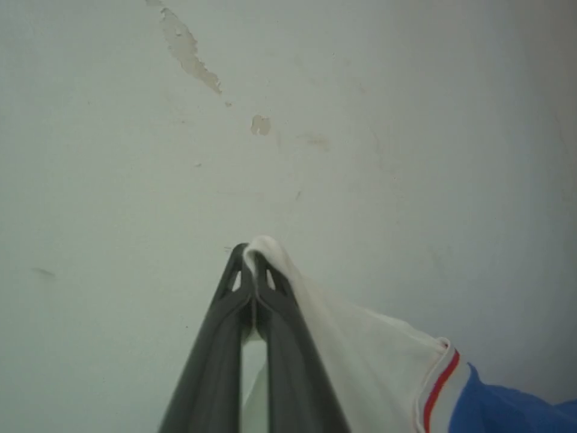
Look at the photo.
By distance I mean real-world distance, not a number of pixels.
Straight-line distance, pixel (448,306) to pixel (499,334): 55 mm.
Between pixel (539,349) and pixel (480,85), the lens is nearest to pixel (539,349).
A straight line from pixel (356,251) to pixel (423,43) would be 242 mm long.
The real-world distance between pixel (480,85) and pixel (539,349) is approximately 272 mm.
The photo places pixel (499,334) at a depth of 262 mm.
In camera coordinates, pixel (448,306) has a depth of 252 mm.
